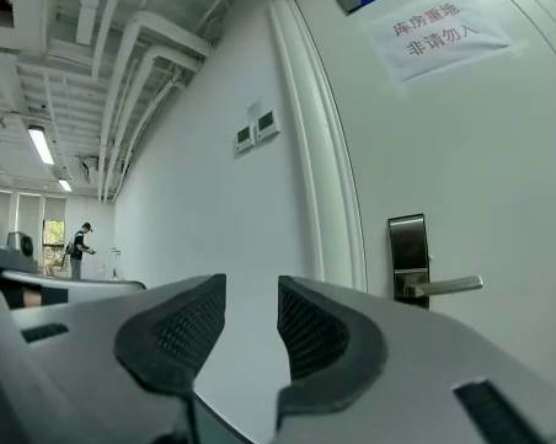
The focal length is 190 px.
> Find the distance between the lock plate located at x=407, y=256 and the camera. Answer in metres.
Estimated at 0.334 m.
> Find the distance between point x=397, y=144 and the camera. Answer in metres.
Estimated at 0.334 m.
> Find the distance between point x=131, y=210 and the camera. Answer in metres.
Estimated at 2.143 m.
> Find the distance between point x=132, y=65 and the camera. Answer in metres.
Estimated at 0.727 m.
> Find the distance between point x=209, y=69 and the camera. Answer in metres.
Estimated at 0.789 m.
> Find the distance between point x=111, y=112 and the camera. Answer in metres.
Estimated at 1.009 m.
